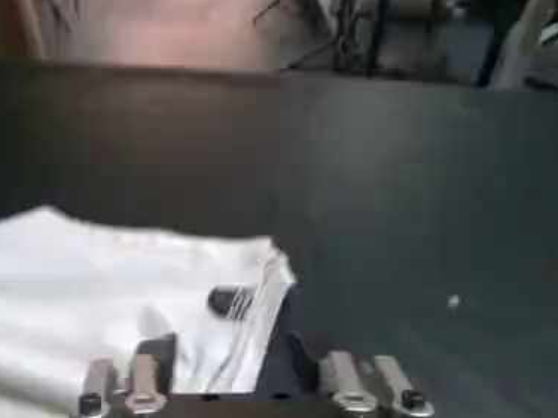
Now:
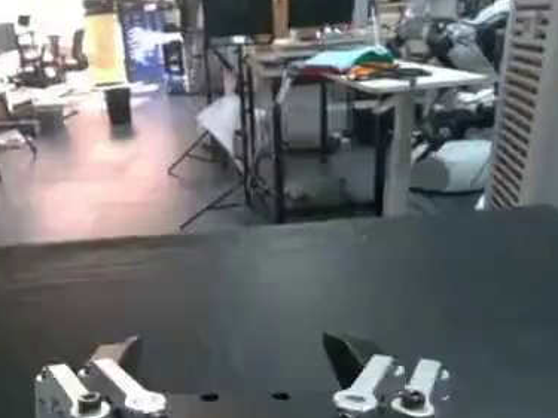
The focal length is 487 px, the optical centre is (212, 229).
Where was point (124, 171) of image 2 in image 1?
[207, 15]
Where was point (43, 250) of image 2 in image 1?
[119, 73]
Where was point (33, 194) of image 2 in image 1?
[111, 28]
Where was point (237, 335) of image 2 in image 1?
[312, 191]
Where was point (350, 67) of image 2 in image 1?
out of view
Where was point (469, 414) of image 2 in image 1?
out of view
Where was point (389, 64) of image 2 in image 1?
out of view
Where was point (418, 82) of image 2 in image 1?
out of view
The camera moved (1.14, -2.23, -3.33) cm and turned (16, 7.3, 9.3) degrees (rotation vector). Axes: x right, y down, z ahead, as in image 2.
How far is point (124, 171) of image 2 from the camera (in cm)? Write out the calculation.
Same point in image 1: (207, 15)
Lens distortion: small
Corrected for the turn = (207, 15) rotated by (-16, -7.3, -9.3) degrees = (125, 169)
Disparity in y = 169 - 171 = -2 px, too small to triangulate
Depth ≈ 387.0 cm
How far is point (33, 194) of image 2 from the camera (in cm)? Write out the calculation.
Same point in image 1: (111, 28)
Lens distortion: small
Corrected for the turn = (111, 28) rotated by (-16, -7.3, -9.3) degrees = (33, 192)
Disparity in y = 192 - 194 = -2 px, too small to triangulate
Depth ≈ 356.1 cm
